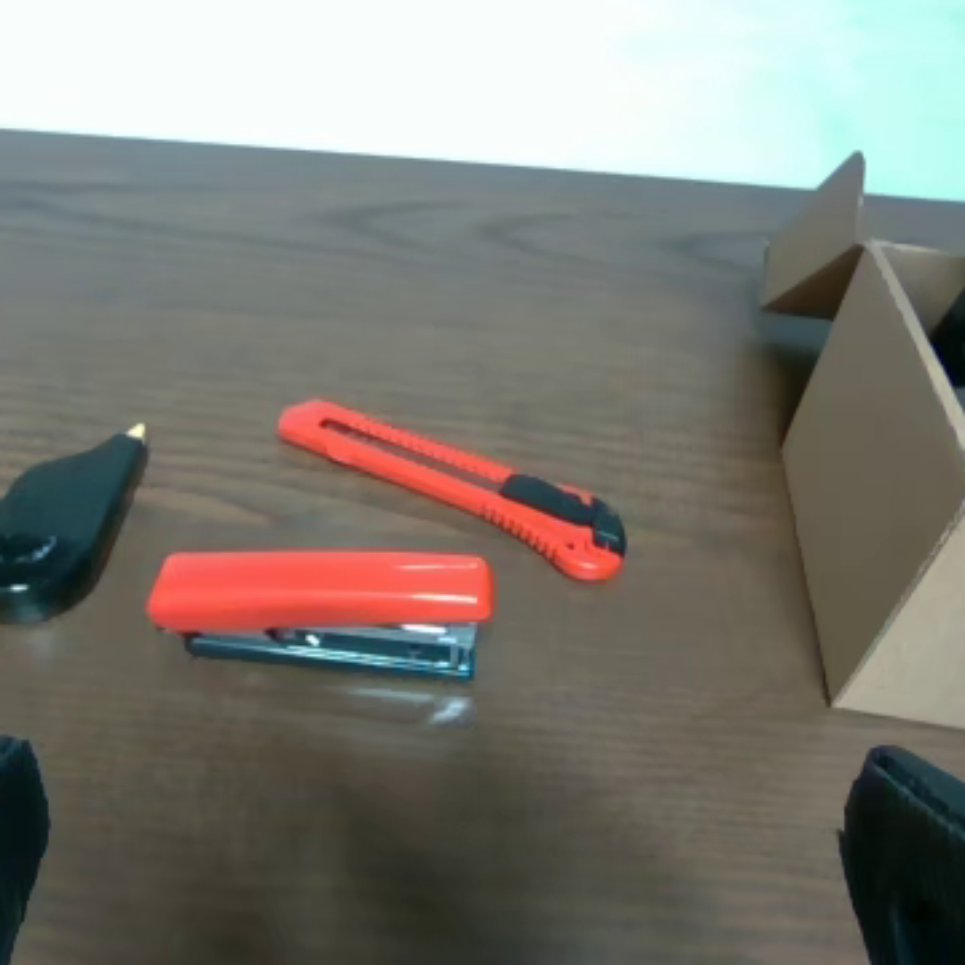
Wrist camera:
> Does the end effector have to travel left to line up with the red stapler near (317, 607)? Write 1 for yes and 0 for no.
1
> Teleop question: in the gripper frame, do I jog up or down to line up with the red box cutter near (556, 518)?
down
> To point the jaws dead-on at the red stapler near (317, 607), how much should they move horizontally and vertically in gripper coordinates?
left by 3.6 cm and down by 7.3 cm
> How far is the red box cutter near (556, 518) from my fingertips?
22.9 cm
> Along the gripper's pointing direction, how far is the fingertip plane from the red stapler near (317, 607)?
14.4 cm
